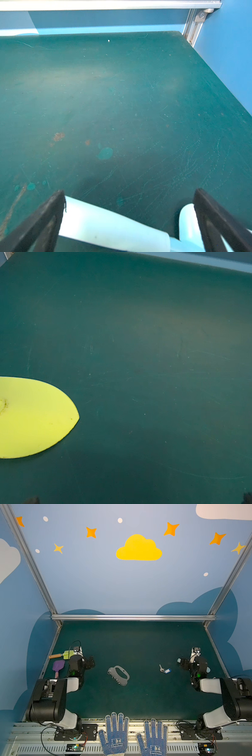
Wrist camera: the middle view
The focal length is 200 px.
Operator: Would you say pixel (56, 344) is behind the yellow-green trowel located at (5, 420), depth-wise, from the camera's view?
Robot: Yes.
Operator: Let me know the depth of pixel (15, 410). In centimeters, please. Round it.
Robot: 18 cm.
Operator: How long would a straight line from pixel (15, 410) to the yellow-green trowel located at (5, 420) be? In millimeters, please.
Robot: 11 mm.
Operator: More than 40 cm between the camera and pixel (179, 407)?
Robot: No.
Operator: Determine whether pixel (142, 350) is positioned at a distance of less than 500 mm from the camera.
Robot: Yes.
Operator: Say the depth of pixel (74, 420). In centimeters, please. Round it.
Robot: 18 cm.
